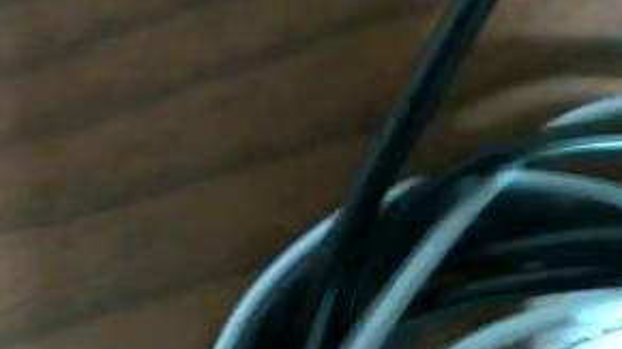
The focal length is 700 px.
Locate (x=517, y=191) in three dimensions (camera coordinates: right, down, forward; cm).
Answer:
(2.8, 0.2, 9.2)

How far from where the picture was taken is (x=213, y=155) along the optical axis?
10.7cm

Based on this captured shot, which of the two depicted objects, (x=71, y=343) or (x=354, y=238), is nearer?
(x=354, y=238)

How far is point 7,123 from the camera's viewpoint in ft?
0.364

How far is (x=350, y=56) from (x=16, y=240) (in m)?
0.059

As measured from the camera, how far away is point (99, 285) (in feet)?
0.371

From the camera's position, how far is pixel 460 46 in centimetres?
9.7

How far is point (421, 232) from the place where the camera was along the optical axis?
0.301 feet

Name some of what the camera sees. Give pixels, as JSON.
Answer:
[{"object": "black cable", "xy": [472, 1]}]

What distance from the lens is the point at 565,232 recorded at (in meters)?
0.089

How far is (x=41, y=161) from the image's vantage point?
0.111 meters

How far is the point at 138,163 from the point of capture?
10.9 centimetres

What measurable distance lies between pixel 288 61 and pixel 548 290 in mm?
49

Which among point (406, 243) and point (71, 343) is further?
point (71, 343)

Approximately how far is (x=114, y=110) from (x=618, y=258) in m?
0.074

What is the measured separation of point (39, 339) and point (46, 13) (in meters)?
0.050

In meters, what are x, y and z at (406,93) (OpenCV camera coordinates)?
(0.014, -0.012, 0.100)
